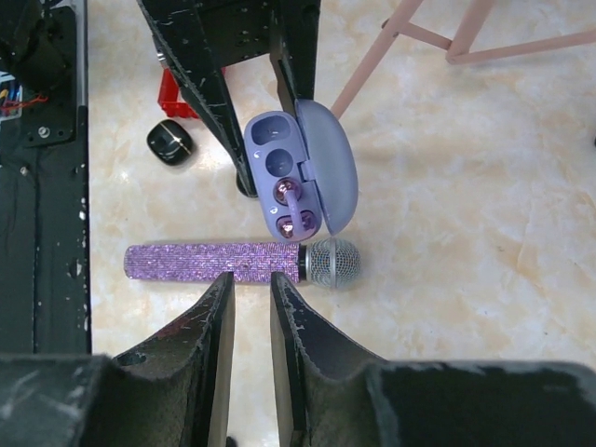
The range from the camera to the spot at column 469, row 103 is 45.6 cm.
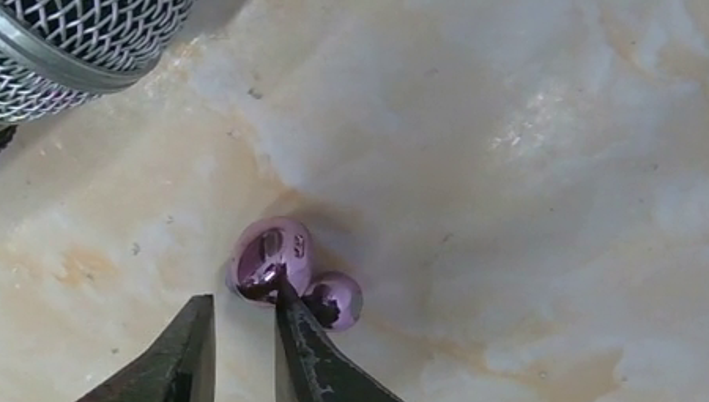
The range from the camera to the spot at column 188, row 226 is 14.7 cm.
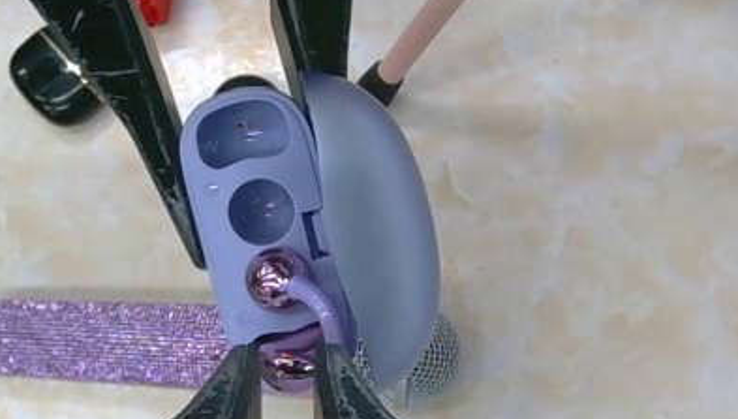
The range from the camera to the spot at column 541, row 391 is 39.5 cm.
